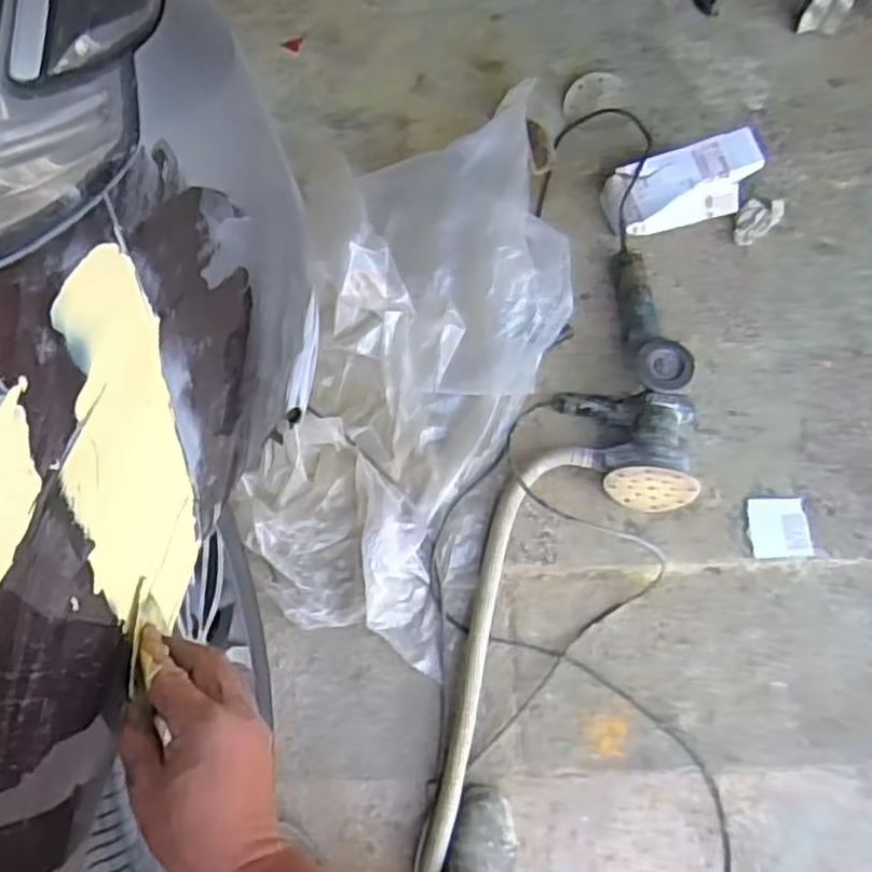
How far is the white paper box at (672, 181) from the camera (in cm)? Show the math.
Opposite edges: (604, 213), (765, 160)
Real size ≈ 31.8 cm
Size in the image = √((765 − 604)² + (213 − 160)²) = 169 px
Focal length ≈ 770 px
Distance = focal length × real size / size in the image = 770 × 31.8 / 169 = 144.9 cm
